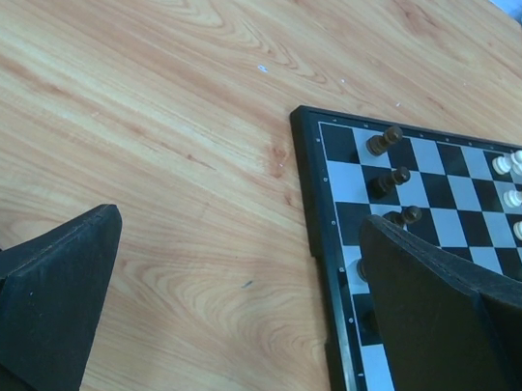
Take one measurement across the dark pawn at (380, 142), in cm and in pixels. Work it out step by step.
Physical span ≈ 2.8 cm
Endpoints: (368, 150), (401, 132)
Apparent span = √((401 − 368)² + (150 − 132)²) = 38 px
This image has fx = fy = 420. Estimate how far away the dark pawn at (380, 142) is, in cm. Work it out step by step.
Depth = focal length × physical span ÷ apparent span = 420 × 2.8 ÷ 38 = 30.9 cm
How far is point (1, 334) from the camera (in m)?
0.077
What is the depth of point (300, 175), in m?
0.308
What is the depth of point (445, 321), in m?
0.085
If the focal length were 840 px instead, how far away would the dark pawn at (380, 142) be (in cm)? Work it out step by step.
Depth = focal length × physical span ÷ apparent span = 840 × 2.8 ÷ 38 = 61.9 cm
